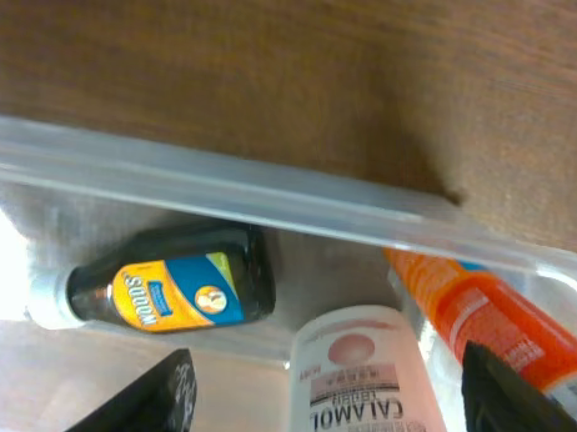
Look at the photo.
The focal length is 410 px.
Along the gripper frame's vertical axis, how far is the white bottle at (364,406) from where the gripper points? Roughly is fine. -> The up/down move of the end effector in its own frame that lines it up with the white bottle at (364,406) is 5 centimeters down.
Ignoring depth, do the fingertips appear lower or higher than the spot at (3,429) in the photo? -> In the photo, the fingertips appear higher than the spot at (3,429).
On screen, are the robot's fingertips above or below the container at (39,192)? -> In the picture, the robot's fingertips are below the container at (39,192).
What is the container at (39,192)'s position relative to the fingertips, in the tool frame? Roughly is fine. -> The TCP reaches the container at (39,192) after a tool-frame translation of 14 centimeters left, 0 centimeters up and 12 centimeters forward.
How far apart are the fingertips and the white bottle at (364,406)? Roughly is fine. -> Straight-line range from the fingertips to the white bottle at (364,406): 7 centimeters.
